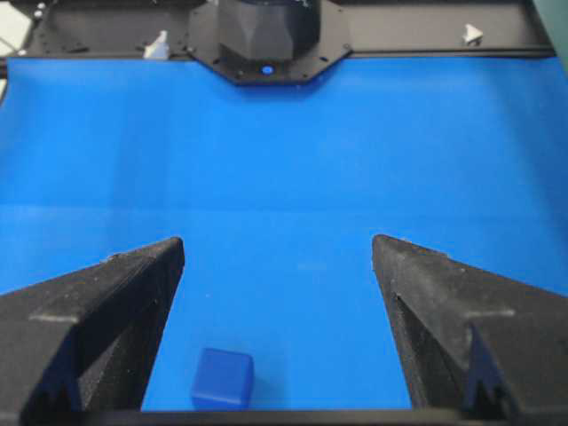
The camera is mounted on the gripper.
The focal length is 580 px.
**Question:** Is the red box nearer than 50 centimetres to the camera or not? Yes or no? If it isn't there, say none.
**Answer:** none

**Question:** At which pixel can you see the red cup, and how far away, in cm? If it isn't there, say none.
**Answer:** none

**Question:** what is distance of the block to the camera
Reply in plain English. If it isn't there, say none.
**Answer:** Its depth is about 41.8 centimetres.

